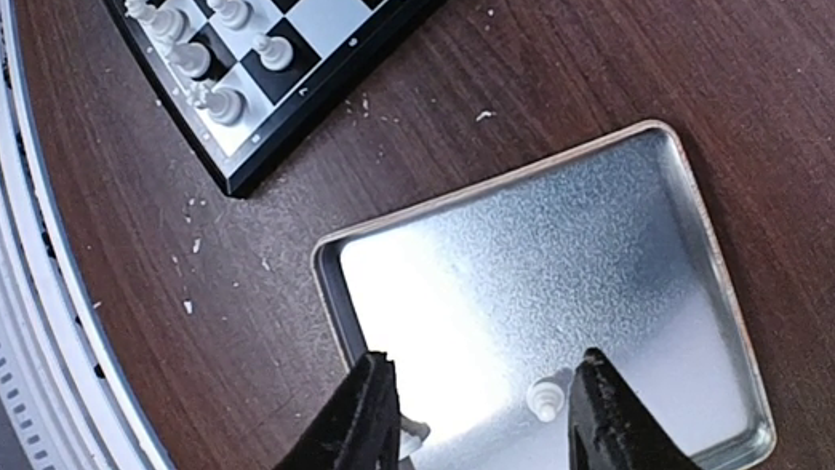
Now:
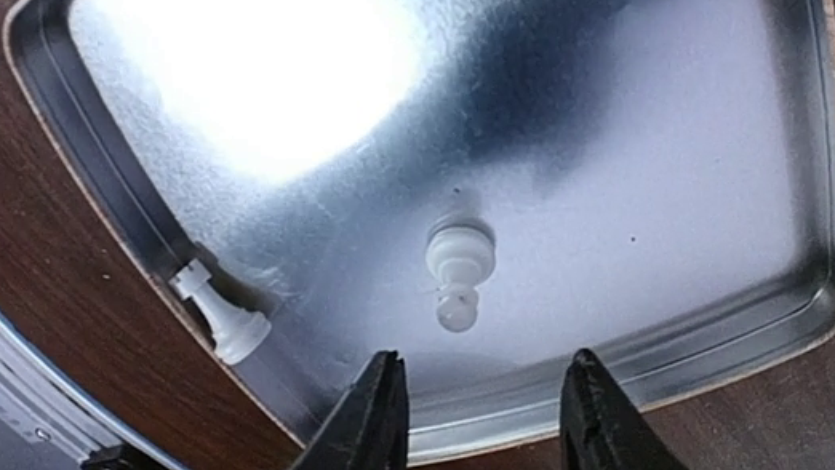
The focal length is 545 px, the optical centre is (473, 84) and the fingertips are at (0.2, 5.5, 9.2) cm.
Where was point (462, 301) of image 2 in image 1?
[549, 404]
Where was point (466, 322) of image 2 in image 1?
[551, 419]
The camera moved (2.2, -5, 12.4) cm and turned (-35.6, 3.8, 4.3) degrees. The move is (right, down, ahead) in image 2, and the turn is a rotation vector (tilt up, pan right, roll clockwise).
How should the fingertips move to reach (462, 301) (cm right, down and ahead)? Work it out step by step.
In image 1: (549, 404)
Lens distortion: too large to triangulate
Depth by eye ≈ 10.6 cm
Right of the camera ≈ -0.2 cm
Down from the camera ≈ 4.5 cm
Offset = (right, down, depth) - fingertips = (-0.2, 4.5, 10.6) - (0.2, 5.5, 9.2) = (-0.4, -1.0, 1.4) cm
Is that point where the fingertips would close? no
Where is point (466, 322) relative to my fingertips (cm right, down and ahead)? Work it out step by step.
In image 1: (551, 419)
Lens distortion: too large to triangulate
Depth by eye ≈ 10.4 cm
Right of the camera ≈ -0.1 cm
Down from the camera ≈ 4.9 cm
Offset = (right, down, depth) - fingertips = (-0.1, 4.9, 10.4) - (0.2, 5.5, 9.2) = (-0.3, -0.6, 1.2) cm
Is that point where the fingertips would close? maybe
